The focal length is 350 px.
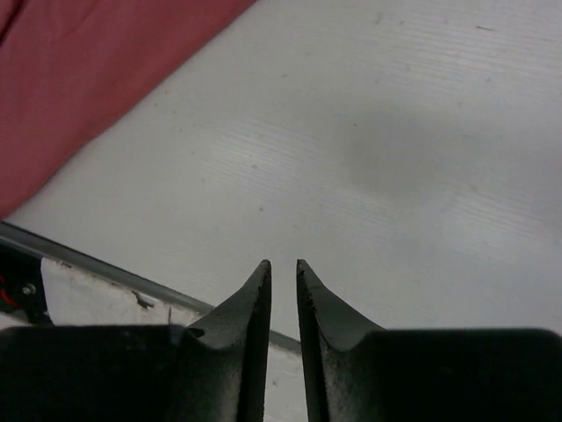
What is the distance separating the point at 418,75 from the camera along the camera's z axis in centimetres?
21.5

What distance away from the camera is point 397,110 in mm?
226

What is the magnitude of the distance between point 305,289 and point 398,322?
0.204 meters

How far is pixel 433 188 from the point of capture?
0.239 m

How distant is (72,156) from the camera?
12.77 inches

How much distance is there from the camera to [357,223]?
26.2 centimetres

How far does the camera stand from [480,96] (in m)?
0.209

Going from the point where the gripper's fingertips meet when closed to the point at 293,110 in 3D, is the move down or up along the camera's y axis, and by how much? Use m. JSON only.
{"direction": "up", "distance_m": 0.093}

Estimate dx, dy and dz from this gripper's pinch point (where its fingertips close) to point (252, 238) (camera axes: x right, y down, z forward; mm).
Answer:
(-29, 1, 146)

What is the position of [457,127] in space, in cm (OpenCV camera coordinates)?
(10.8, -5.6, 21.9)

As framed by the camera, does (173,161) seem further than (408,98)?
Yes

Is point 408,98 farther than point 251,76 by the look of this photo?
No

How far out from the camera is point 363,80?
22.6 centimetres

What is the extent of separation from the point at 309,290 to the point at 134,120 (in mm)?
249

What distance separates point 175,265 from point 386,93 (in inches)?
9.54

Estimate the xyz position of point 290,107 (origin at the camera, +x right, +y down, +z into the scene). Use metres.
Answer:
(0.002, -0.077, 0.245)

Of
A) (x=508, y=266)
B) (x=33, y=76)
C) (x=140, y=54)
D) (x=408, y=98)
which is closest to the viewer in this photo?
(x=408, y=98)

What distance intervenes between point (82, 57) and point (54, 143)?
9.0cm

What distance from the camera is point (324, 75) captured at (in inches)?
9.11

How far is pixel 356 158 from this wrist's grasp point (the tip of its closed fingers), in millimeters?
124

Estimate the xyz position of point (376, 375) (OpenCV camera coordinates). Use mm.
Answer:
(9, 16, 35)

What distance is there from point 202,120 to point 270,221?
95mm

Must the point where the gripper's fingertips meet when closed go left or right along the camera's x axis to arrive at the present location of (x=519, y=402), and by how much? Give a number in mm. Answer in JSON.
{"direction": "right", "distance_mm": 21}

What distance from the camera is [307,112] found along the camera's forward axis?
0.796ft

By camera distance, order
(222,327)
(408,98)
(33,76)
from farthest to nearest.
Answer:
(33,76) > (408,98) > (222,327)

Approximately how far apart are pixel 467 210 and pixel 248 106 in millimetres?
173

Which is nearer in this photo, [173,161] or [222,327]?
[222,327]
